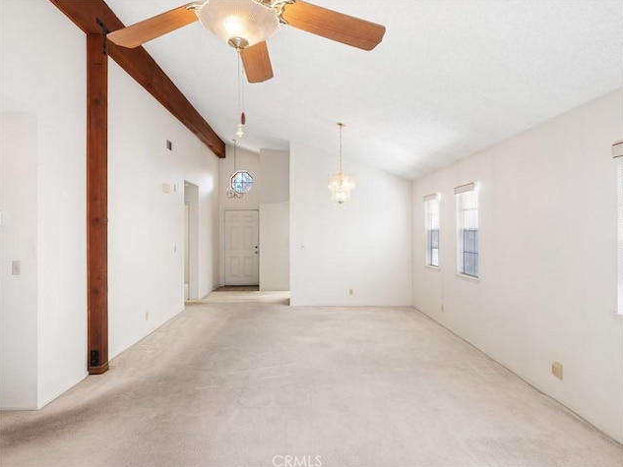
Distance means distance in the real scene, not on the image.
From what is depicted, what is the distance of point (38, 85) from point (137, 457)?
272cm

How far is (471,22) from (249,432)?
2.93 m

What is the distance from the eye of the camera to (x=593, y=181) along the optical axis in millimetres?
2578

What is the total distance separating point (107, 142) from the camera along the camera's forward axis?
3.76 meters

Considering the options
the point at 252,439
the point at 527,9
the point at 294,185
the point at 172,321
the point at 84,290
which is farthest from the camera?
the point at 294,185

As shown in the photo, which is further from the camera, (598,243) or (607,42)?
(598,243)

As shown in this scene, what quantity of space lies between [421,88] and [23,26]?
3.08 metres

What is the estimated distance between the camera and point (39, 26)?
2.80 meters

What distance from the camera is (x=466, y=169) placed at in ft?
15.2

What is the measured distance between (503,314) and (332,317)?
2.83 meters

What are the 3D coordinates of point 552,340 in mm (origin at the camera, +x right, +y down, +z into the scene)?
(1955, 870, 3004)

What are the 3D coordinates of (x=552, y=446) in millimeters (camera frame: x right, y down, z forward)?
(1491, 1321, 2289)

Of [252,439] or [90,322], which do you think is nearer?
[252,439]

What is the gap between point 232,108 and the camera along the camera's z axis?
5.82 meters

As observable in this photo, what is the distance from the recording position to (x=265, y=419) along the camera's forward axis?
2.63 metres

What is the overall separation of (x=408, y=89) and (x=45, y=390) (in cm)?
388

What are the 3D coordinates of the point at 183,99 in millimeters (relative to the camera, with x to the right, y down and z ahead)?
(-2006, -2098, 5818)

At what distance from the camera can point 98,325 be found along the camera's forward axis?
3.43m

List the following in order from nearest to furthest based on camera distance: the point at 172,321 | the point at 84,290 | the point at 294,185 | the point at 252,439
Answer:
the point at 252,439 → the point at 84,290 → the point at 172,321 → the point at 294,185

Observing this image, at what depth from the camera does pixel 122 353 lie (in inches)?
162

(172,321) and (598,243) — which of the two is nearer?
(598,243)

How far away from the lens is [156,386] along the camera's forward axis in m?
3.22

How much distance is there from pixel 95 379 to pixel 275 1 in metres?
3.43
